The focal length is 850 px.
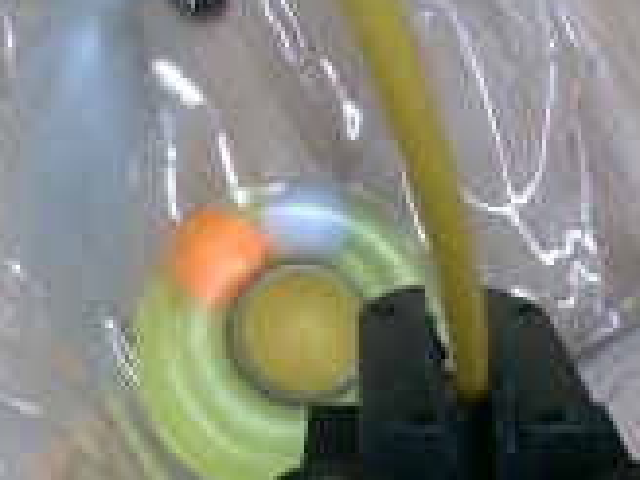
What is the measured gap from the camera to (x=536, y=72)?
0.30 meters

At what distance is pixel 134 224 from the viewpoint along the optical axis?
28.2cm

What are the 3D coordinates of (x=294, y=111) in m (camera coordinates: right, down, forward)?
(-0.008, -0.043, 0.290)

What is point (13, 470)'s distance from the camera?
0.27 metres

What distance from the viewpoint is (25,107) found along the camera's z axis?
0.28 meters

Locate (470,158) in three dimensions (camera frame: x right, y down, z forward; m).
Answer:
(0.053, -0.029, 0.298)

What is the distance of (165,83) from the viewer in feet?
0.94

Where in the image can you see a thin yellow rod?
(384, 64)

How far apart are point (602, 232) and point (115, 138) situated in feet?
0.56

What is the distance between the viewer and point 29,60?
11.17 inches

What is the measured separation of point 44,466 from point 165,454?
38mm

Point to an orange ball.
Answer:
(220, 247)

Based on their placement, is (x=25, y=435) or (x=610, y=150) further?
(x=610, y=150)

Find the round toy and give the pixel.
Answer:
(224, 372)

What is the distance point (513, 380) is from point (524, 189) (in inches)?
8.71

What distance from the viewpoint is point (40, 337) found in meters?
0.28

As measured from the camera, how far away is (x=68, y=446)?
274mm

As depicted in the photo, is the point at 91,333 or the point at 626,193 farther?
the point at 626,193

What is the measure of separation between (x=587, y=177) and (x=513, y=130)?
32 mm
